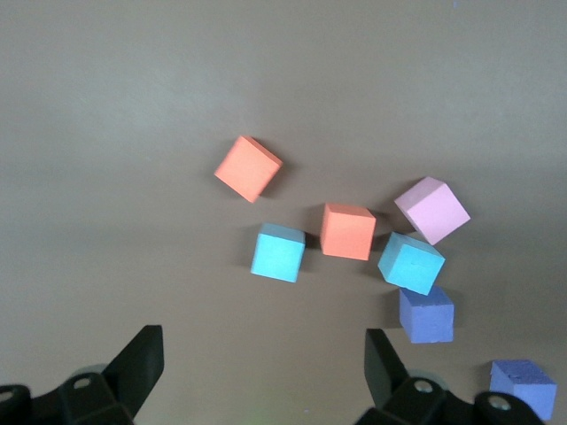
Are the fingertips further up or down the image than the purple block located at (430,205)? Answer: Down
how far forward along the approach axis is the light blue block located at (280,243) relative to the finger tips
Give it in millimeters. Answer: 299 millimeters
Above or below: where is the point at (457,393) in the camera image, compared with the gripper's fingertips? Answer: Below
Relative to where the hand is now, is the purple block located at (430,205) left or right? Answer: Right
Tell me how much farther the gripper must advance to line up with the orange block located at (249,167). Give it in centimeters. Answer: 28.4 centimeters
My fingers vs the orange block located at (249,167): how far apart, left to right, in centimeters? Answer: Left 3.7 centimeters
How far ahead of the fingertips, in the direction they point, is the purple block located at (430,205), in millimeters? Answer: 280 millimeters
